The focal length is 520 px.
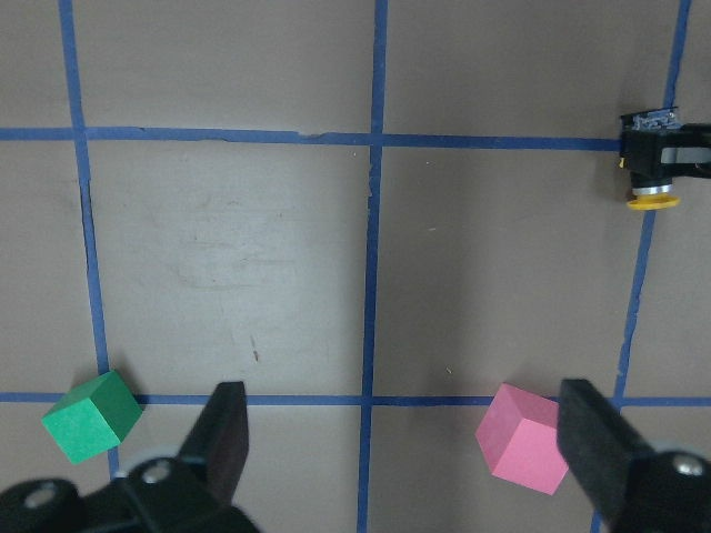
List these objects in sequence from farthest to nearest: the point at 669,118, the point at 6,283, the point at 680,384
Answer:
the point at 680,384, the point at 6,283, the point at 669,118

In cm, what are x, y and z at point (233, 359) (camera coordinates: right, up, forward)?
(-11.8, -8.6, 47.1)

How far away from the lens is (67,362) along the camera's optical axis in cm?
46.7

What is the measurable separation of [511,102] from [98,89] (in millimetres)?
330

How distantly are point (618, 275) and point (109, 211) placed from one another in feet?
1.454

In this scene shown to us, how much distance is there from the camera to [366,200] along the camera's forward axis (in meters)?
0.438

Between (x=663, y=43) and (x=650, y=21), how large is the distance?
0.021m

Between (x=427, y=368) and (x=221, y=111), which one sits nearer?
(x=221, y=111)

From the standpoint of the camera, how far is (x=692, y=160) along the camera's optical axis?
38.7 cm

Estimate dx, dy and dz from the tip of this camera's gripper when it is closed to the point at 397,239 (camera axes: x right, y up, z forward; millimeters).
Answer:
(17, 61, 289)

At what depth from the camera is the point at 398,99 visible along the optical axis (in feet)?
1.372

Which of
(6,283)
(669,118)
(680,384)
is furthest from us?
(680,384)

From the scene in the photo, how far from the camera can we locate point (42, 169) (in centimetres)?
42.3

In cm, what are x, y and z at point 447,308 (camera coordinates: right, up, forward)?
(7.4, -3.9, 46.5)

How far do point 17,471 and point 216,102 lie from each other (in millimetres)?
399

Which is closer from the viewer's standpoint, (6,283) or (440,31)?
(440,31)

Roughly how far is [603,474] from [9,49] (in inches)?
19.02

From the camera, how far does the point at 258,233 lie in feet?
1.453

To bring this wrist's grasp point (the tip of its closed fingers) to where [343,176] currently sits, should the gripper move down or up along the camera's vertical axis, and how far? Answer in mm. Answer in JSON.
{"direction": "up", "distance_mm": 113}

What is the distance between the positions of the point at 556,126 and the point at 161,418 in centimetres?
43.5

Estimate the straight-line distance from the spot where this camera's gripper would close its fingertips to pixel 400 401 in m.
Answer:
0.341

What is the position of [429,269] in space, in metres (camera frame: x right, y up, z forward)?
(0.057, -0.004, 0.456)

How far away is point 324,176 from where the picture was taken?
43.2 cm

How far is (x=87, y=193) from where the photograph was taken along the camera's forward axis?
16.90 inches

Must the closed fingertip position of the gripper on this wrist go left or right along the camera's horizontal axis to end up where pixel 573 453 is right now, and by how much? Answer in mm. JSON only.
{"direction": "right", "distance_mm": 42}

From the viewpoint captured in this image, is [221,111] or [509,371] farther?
[509,371]

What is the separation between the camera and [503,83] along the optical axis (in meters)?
0.418
